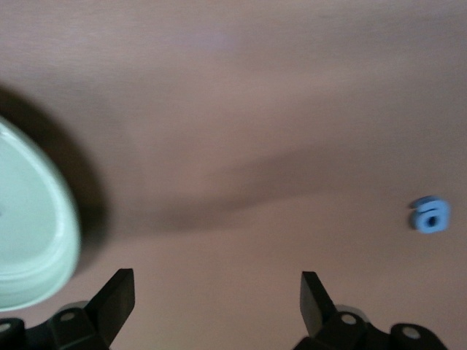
**Question:** how far in front of the tool tip is the mint green plate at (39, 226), along the approach
Measure in cm.
**Answer:** 7.1

**Question:** Estimate the sideways and vertical offset of the mint green plate from the gripper's line of sight. Measure in cm. Positive means right and up.
**Answer:** (-15.3, +1.6)

